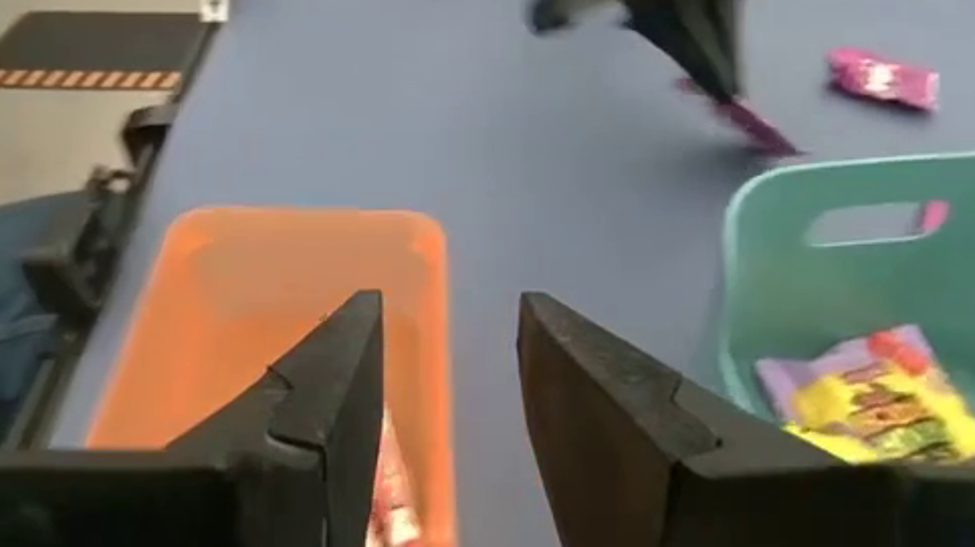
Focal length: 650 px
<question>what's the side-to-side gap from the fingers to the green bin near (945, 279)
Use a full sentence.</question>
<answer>The left/right displacement of the green bin near (945, 279) relative to the tool tip is 23.3 cm right.</answer>
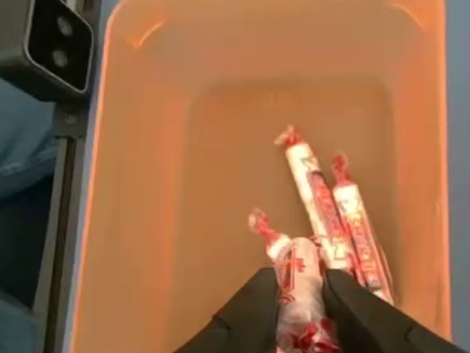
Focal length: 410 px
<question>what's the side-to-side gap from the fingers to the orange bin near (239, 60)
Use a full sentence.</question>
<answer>The left/right displacement of the orange bin near (239, 60) relative to the tool tip is 2.5 cm left.</answer>
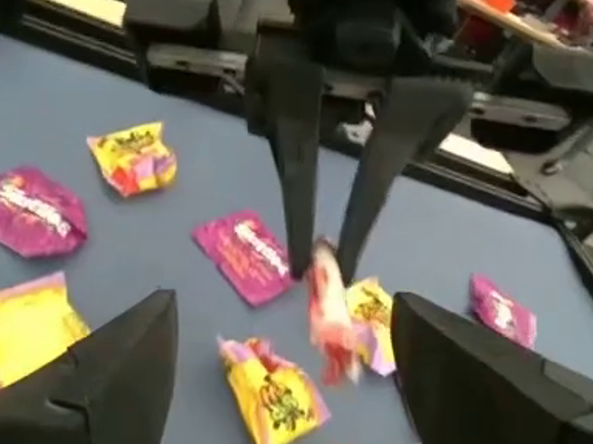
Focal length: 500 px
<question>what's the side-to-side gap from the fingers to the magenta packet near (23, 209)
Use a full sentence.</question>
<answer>The left/right displacement of the magenta packet near (23, 209) relative to the tool tip is 16.0 cm left.</answer>
